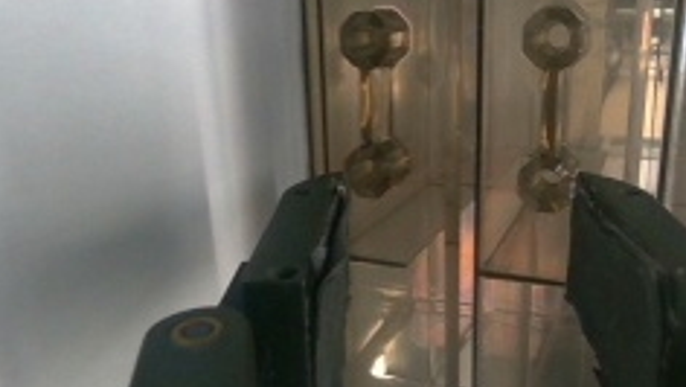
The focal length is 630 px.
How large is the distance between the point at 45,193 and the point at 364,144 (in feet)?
0.167

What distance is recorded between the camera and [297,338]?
7.4cm

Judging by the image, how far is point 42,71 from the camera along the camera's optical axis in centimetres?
8.1

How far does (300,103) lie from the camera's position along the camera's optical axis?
0.119 m

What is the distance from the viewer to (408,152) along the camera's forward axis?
10.8 centimetres

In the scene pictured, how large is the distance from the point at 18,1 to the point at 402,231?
67 mm

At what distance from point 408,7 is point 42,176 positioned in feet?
0.191

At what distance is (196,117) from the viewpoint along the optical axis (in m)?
0.105

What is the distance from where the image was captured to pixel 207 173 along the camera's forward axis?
0.109 meters

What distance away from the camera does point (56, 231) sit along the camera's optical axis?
0.279ft

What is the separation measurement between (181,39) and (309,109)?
3.0 centimetres

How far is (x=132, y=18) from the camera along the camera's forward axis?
92 mm

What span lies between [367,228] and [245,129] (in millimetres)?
28

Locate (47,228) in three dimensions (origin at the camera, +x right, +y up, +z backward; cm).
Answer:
(-3.7, -0.4, -8.4)

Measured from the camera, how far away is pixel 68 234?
8.7 cm

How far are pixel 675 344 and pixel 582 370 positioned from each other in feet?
0.145

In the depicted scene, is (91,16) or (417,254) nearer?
(91,16)

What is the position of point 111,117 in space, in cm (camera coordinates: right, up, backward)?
(-3.2, 1.0, -9.1)

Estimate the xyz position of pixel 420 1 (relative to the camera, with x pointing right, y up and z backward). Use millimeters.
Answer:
(13, 31, -100)
